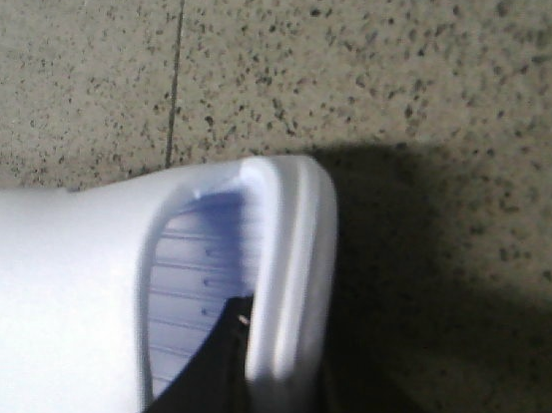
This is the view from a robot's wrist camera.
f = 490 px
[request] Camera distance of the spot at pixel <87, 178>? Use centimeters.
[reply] Maybe 20.7 cm.
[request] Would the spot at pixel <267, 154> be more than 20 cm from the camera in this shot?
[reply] No
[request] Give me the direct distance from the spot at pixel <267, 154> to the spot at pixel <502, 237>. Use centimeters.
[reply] Close to 7.0 cm.
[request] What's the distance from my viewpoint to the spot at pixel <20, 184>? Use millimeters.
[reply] Close to 242 mm.
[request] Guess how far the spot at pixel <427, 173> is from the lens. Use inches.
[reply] Somewhere near 4.7 in.
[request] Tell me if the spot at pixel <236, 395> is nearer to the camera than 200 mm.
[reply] Yes
